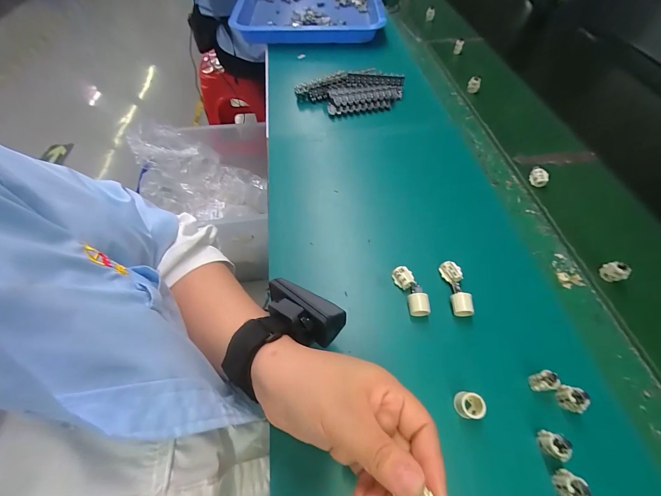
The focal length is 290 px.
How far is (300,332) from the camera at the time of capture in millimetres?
227

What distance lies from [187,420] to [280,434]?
25.2 centimetres

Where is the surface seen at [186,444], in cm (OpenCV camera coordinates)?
(-7.8, 10.7, 15.9)

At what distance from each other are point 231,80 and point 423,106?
0.92 m

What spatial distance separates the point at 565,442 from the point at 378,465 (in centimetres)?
16.4

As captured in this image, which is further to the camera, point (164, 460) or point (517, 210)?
point (517, 210)

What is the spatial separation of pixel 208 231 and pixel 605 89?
0.99m

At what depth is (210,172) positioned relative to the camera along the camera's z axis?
103.5cm

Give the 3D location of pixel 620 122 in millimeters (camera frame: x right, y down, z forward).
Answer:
(744, -322, 751)

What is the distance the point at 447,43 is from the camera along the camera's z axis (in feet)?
2.10

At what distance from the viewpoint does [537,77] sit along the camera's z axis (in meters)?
0.78

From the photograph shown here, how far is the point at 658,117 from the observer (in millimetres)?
703

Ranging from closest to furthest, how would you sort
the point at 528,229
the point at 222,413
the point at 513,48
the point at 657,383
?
the point at 222,413 → the point at 657,383 → the point at 528,229 → the point at 513,48

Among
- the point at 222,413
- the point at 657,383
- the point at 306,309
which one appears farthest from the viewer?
the point at 657,383

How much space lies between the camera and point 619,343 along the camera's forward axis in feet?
0.92

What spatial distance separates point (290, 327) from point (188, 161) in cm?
92.0

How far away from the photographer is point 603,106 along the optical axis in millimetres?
760

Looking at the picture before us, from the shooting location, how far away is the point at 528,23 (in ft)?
2.84

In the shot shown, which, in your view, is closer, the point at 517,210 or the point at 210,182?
the point at 517,210

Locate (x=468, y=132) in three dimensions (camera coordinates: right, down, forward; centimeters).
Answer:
(22.0, -18.3, 46.5)

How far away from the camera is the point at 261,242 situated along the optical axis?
92.8 cm

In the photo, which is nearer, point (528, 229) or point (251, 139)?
point (528, 229)

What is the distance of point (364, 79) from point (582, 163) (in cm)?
36.3
